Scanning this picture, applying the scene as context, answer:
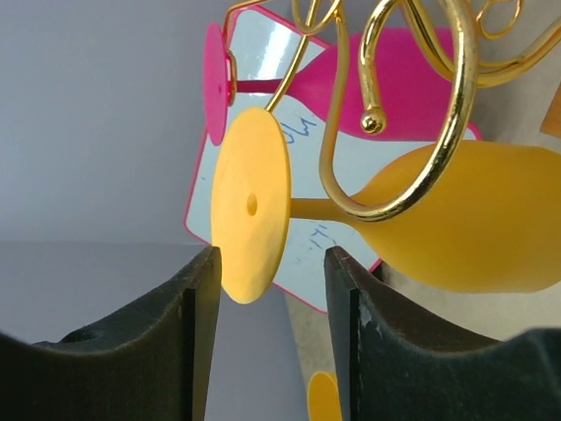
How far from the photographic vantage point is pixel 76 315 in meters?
0.812

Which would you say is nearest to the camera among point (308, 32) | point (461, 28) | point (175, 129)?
point (461, 28)

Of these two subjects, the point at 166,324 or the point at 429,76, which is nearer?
the point at 166,324

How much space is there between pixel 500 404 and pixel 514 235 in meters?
0.172

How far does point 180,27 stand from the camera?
540 millimetres

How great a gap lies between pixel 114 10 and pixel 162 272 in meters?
0.572

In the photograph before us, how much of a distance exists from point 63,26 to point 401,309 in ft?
1.823

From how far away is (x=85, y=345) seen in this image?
6.6 cm

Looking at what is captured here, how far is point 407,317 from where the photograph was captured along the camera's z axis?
0.086 metres

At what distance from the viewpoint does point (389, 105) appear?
29.8 cm

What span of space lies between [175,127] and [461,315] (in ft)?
1.610

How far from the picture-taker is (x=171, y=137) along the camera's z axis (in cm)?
69.6

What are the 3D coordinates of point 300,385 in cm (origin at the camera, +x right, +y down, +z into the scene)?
(4.0, 36.0, 88.1)

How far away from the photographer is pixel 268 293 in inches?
38.49

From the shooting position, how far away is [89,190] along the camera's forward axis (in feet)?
2.501

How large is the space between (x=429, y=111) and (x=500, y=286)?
14.4 centimetres

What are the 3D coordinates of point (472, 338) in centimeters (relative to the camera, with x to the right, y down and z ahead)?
(3.3, 2.2, 7.4)

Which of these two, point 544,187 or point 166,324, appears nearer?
point 166,324

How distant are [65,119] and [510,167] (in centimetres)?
60.5

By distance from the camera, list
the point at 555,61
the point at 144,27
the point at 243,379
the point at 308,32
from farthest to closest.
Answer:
the point at 243,379 > the point at 144,27 > the point at 555,61 > the point at 308,32

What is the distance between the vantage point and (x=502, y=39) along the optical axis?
1.498ft

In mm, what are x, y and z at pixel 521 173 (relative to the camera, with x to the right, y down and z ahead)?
(111, -17, 197)

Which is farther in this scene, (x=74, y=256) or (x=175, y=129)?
(x=74, y=256)
